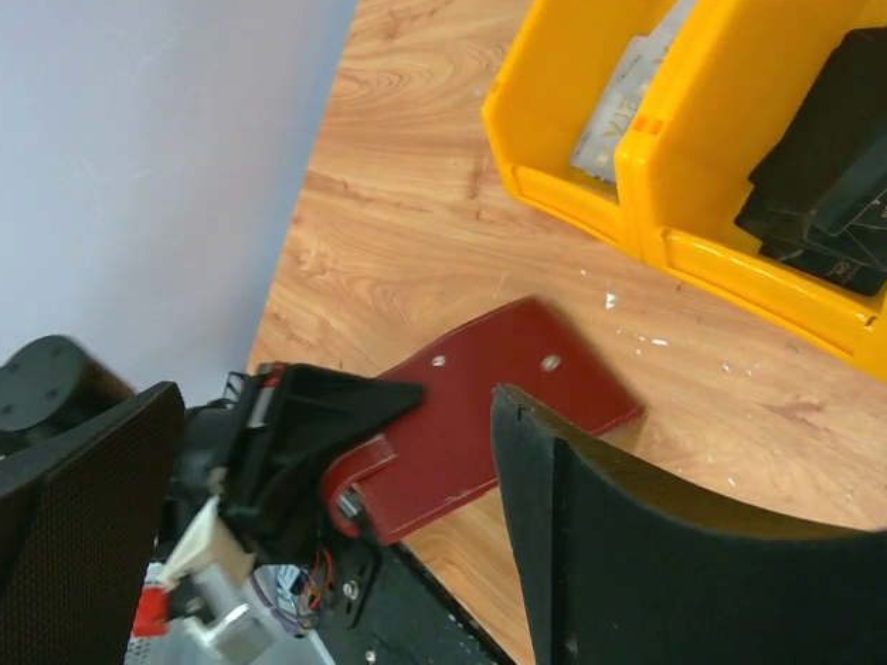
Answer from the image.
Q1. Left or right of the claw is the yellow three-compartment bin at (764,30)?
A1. right

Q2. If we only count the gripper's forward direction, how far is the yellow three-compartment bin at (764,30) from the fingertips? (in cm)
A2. ~18.1 cm

